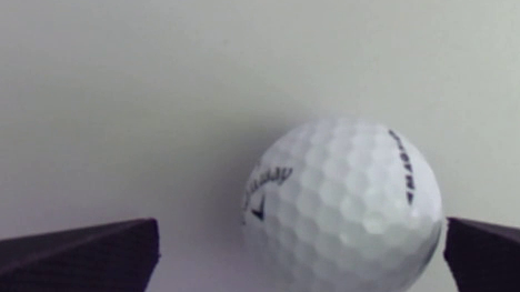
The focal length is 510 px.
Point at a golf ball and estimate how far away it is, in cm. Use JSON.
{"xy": [341, 211], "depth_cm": 9.5}
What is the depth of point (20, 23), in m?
0.130
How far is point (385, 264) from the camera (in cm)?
9.5
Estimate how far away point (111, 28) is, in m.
0.130
